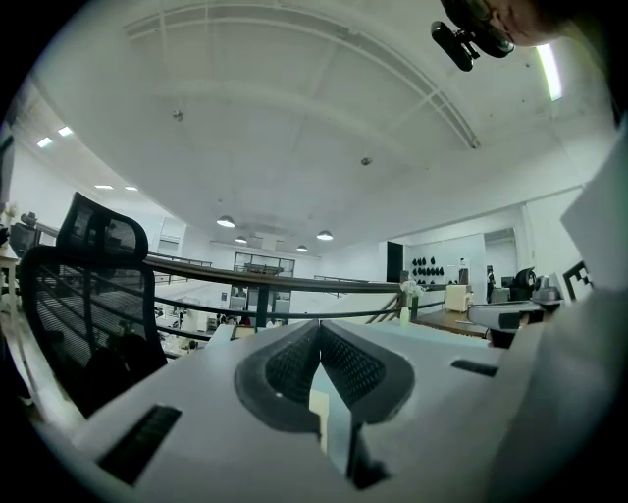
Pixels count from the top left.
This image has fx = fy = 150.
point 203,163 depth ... 258 cm.
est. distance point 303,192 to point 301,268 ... 367 cm.
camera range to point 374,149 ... 247 cm.
